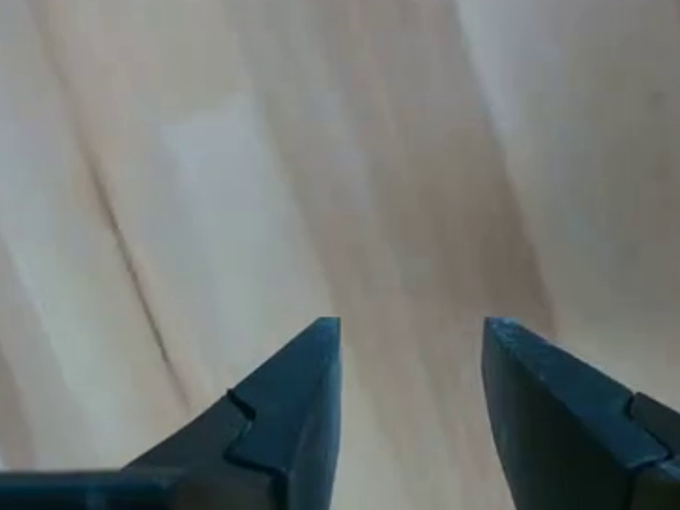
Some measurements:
**closer to camera: the surface at <673, 330> or the surface at <311, 471>?**
the surface at <311, 471>

**Which is nearest the camera out of the surface at <486, 383> and the surface at <360, 445>?**
the surface at <486, 383>

**How far into the scene is the surface at <126, 98>, counting from the camera?**
roughly 13.8 centimeters

**Looking at this photo, what's the depth of the surface at <353, 167>?**
roughly 12.0 centimeters

**The surface at <534, 90> — depth?**
roughly 10.2 centimeters

**Can you measure the surface at <126, 98> to the surface at <311, 471>?**
roughly 9.8 centimeters

